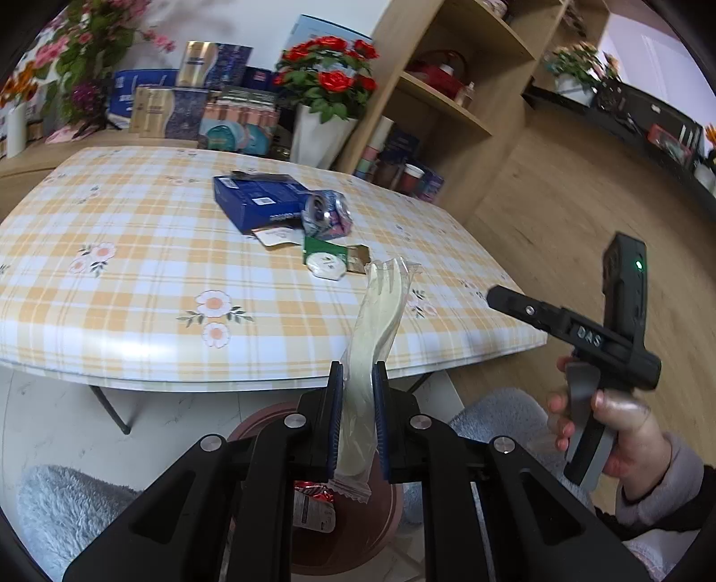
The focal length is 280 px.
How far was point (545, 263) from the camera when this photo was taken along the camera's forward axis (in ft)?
2.33

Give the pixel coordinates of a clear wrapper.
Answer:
[381, 305]

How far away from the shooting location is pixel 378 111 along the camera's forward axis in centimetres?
61.4

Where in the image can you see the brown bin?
[367, 537]

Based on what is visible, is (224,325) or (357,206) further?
(357,206)

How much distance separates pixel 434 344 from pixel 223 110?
69.0cm

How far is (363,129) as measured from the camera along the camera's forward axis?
0.67 meters

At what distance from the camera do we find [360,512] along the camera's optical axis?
369 mm

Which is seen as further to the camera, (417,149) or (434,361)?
(417,149)

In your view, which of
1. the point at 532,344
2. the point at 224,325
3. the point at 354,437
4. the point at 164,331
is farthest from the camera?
the point at 532,344

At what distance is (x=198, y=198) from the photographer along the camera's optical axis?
373 millimetres

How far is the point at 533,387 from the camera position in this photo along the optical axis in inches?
28.15

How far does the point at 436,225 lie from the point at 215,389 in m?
0.69

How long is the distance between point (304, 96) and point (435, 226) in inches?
19.70

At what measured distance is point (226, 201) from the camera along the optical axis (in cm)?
35.0

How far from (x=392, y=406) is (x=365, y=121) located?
77.3 centimetres

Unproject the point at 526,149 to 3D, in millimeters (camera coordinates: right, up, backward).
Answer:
(609, 530, -744)

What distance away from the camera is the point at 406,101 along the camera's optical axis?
34.90 inches

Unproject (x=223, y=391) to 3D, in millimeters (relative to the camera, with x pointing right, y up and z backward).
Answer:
(-123, -87, -226)
